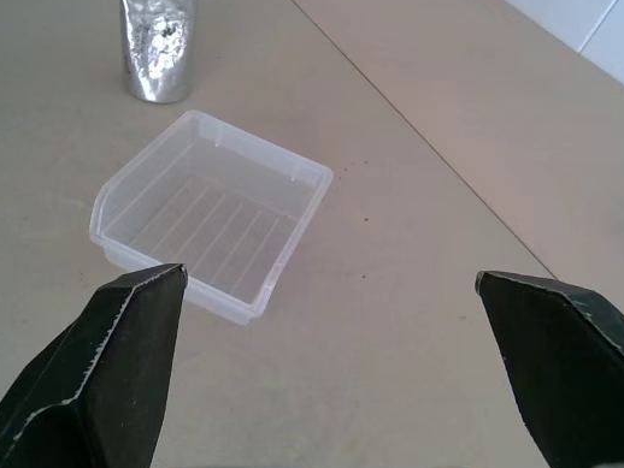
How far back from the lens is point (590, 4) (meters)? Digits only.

0.682

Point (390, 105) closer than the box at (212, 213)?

no

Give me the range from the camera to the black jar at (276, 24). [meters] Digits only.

not in the image

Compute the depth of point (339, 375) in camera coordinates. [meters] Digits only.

0.255

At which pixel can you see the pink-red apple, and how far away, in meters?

no pink-red apple in this image

